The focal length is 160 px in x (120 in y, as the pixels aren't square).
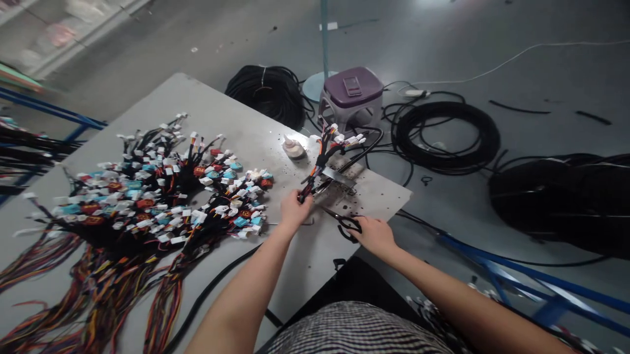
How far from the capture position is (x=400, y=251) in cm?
33.7

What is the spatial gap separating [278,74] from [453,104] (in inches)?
55.30

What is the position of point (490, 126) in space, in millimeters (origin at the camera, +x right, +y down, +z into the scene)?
(1365, -518, 1159)

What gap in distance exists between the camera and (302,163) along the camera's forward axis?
1.737ft

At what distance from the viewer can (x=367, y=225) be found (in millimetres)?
393

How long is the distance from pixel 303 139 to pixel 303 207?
33.3cm

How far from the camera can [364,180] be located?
49.6 cm

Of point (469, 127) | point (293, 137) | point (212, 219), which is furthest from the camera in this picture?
point (469, 127)

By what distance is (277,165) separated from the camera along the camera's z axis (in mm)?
548

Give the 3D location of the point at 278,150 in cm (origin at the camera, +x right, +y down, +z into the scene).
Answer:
(-10.7, -13.5, 56.2)

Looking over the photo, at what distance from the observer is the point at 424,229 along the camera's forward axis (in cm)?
113.5

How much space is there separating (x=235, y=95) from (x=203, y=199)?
1.285 meters

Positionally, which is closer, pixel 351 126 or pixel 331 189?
pixel 331 189

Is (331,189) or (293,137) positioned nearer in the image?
(331,189)

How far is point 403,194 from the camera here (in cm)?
47.2

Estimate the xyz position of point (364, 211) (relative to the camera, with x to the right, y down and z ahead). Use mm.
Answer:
(173, 134, 472)

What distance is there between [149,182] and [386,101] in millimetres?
1703

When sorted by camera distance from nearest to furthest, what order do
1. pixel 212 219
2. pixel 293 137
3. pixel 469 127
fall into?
pixel 212 219 < pixel 293 137 < pixel 469 127

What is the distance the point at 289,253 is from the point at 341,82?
1.127m

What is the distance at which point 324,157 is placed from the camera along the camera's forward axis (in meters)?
0.399

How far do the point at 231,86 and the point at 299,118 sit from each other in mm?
637

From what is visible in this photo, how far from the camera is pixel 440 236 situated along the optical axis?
1064 mm

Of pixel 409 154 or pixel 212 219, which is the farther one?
pixel 409 154
